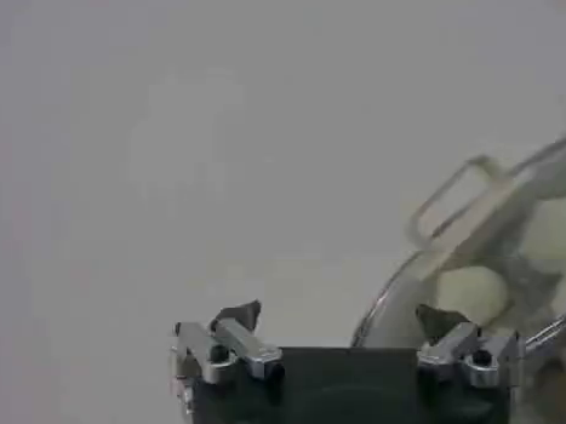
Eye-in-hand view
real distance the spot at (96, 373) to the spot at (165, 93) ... 43.0 cm
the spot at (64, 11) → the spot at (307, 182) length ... 42.7 cm
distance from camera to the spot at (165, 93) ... 60.6 cm
